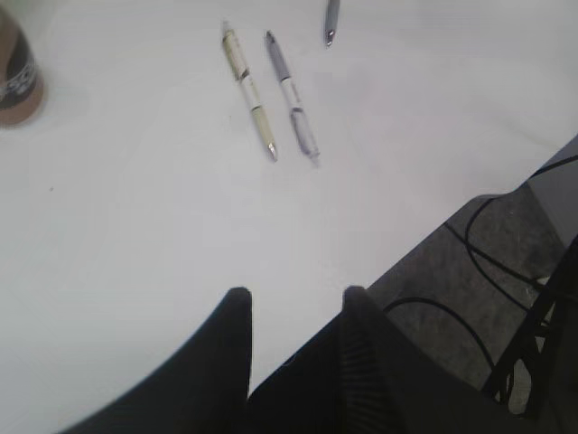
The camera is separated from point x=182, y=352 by 86 millimetres.
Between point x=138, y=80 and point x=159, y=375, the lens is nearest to point x=159, y=375.
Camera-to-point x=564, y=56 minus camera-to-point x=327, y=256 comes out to 172 millimetres.
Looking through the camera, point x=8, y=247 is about 347 millimetres away.
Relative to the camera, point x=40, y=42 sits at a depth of 392 millimetres.
